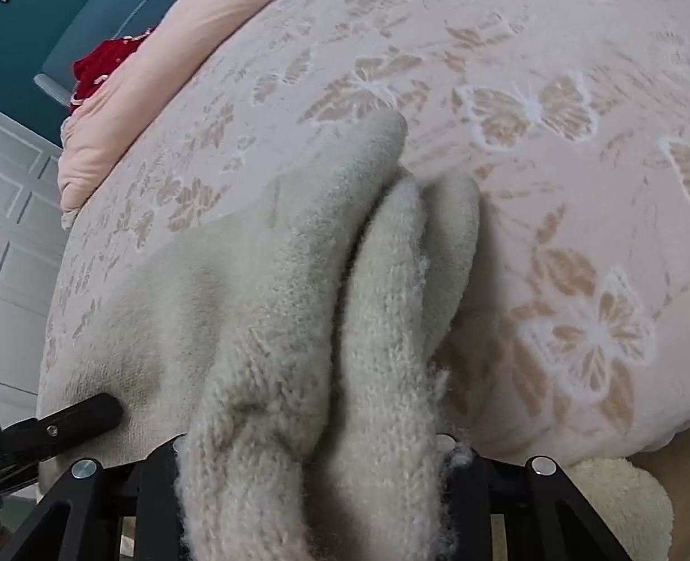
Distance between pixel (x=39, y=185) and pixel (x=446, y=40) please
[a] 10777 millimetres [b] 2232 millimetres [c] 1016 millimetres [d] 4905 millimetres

b

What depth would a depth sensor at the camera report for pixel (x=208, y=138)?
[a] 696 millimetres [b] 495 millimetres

b

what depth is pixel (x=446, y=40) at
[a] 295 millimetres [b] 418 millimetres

a

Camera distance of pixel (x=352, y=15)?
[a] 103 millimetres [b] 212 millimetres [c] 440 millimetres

c

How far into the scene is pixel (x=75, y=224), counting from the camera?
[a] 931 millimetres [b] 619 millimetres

a

